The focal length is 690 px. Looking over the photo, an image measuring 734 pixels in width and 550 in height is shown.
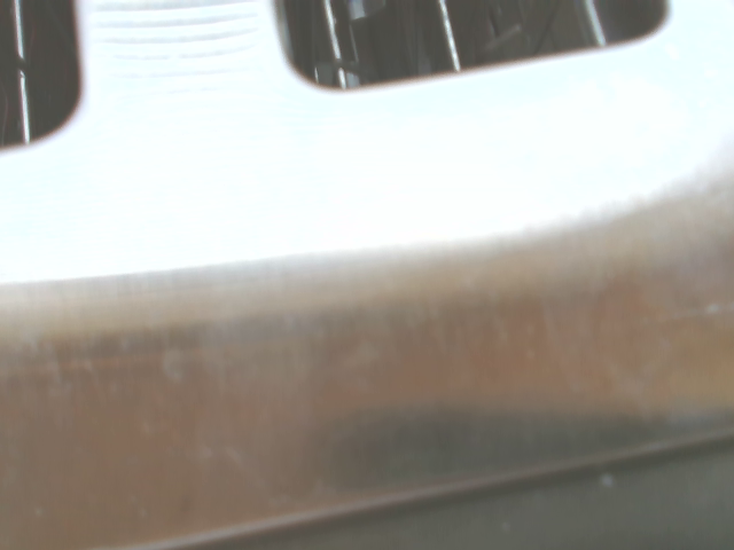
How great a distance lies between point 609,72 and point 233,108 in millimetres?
33

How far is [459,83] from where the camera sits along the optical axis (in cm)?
6.2

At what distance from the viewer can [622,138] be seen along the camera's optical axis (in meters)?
0.061

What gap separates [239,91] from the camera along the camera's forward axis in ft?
0.200

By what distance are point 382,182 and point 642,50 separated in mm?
27

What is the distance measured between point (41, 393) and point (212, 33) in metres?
0.034

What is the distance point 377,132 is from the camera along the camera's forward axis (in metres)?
0.060

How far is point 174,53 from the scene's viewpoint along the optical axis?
61 mm

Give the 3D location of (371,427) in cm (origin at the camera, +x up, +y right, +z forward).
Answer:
(-1.3, 0.0, 5.6)

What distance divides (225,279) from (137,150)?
0.045 feet

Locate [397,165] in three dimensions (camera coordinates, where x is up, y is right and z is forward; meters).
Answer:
(0.009, 0.002, 0.060)

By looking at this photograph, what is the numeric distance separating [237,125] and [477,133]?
0.021 meters

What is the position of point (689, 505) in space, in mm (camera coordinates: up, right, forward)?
(-19, 26, 57)

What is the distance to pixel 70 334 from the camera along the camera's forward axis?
0.186 ft

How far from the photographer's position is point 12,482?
55mm

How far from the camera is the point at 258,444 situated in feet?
0.182

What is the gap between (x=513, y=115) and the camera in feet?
0.201
